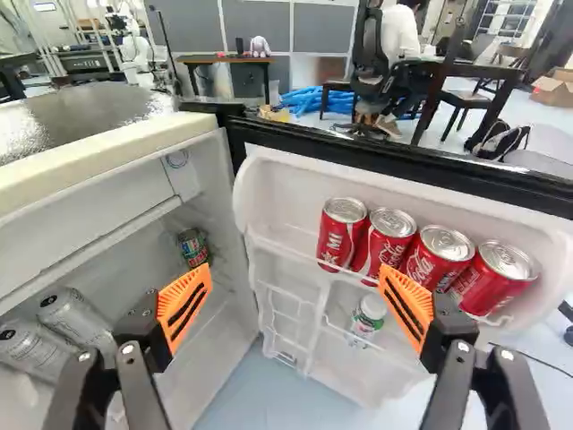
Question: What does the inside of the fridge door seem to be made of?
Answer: It seems to be made of white molded plastic.

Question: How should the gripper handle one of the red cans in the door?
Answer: Grip it gently around its sides so that it doesn't dent, and lift it clear of the shelf's rim.

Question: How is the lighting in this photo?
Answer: Bright, with some washed-out areas

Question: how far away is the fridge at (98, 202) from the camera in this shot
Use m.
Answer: 0.291

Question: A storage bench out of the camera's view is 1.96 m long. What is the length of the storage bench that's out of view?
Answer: The storage bench is 1.96 m long.

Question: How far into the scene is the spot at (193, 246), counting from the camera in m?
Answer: 0.504

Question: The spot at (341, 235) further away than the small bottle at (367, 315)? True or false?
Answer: false

